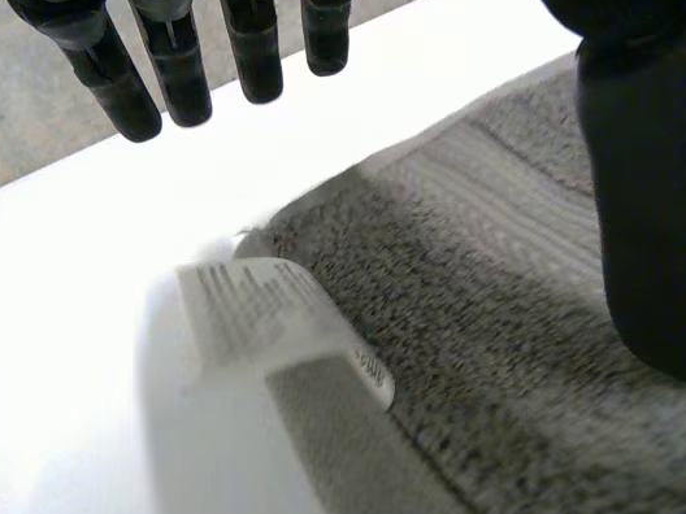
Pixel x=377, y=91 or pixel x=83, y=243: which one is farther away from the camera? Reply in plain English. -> Pixel x=377, y=91 is further away.
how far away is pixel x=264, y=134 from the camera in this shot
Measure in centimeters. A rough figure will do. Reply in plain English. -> Roughly 40 cm from the viewpoint.
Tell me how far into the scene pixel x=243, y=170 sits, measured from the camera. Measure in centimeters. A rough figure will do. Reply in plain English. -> Depth: 36 cm.
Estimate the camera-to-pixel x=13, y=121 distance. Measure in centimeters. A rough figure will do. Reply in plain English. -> It's 49 cm away.
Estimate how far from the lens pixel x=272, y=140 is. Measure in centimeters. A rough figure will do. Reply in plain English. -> 39 cm, roughly.
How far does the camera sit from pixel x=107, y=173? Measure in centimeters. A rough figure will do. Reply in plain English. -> It's about 44 cm away.
